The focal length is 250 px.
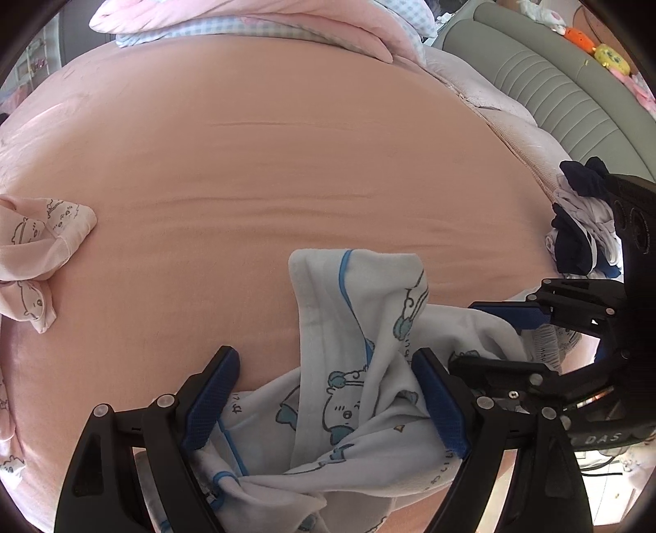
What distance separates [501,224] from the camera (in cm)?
26.6

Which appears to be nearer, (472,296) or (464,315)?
(464,315)

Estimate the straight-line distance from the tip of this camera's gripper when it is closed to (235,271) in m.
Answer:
0.076

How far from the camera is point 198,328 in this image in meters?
0.138

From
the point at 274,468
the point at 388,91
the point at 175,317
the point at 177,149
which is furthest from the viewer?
the point at 388,91

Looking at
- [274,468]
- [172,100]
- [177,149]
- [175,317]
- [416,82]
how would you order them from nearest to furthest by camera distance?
1. [274,468]
2. [175,317]
3. [177,149]
4. [172,100]
5. [416,82]

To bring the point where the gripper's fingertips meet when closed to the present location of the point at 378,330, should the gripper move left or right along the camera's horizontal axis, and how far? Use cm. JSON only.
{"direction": "right", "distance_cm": 2.6}

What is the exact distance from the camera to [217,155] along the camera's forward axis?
0.198 meters

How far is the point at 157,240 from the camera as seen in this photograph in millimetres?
153

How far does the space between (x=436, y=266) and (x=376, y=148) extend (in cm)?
15.5

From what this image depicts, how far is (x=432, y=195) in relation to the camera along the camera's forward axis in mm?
246

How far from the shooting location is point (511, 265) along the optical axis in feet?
0.773

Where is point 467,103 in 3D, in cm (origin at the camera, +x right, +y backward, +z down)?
(42.0, -51.8, -52.2)

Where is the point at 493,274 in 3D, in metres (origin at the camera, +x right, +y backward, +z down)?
(0.175, -0.220, -0.007)

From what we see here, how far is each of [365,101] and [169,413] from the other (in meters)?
0.432

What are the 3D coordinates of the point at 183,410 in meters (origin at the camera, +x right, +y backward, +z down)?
(-0.047, -0.067, 0.043)

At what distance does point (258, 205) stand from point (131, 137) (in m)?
0.202

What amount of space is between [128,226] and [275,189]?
126 millimetres

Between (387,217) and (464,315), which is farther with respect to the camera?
(387,217)

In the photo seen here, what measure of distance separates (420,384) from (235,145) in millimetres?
244

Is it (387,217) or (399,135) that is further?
(399,135)

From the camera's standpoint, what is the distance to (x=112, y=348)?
0.373 ft

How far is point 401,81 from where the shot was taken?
438 millimetres

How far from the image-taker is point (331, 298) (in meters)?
0.124

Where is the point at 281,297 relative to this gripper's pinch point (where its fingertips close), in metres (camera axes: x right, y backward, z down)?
(-0.027, -0.029, -0.025)

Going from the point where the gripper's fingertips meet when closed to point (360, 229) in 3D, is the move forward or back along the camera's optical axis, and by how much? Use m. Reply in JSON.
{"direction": "forward", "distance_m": 0.068}

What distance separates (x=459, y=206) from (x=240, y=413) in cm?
28.8
